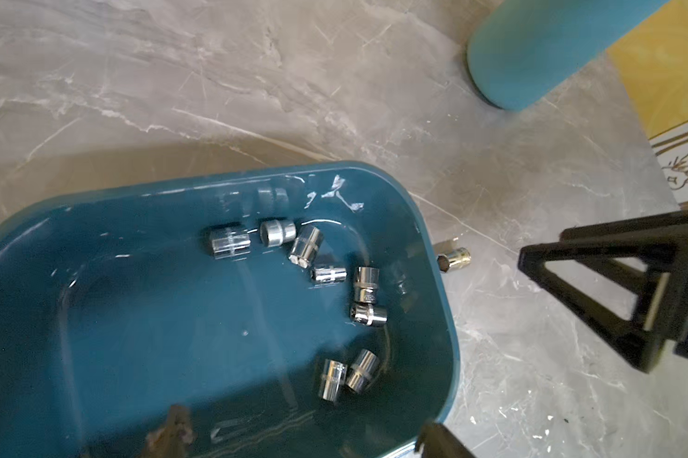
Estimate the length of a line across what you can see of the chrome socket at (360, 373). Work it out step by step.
True size: about 3.1 cm
Edges: (351, 389), (374, 354)
Apparent size = sqrt((374 - 351)^2 + (389 - 354)^2) = 42 px
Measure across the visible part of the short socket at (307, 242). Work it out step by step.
True size: about 3.2 cm
Edges: (296, 264), (316, 227)
Apparent size = sqrt((316 - 296)^2 + (264 - 227)^2) = 42 px
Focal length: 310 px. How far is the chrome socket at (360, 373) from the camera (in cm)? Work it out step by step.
Depth = focal length * true size / apparent size = 310 * 3.1 / 42 = 22.9 cm
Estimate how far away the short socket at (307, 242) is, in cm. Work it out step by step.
Depth = focal length * true size / apparent size = 310 * 3.2 / 42 = 23.6 cm
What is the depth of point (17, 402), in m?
0.15
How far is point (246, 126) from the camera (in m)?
0.27
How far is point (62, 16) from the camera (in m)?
0.24
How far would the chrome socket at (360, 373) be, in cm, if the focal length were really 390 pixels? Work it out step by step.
Depth = focal length * true size / apparent size = 390 * 3.1 / 42 = 28.8 cm
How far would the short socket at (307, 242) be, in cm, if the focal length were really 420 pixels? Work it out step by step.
Depth = focal length * true size / apparent size = 420 * 3.2 / 42 = 32.0 cm
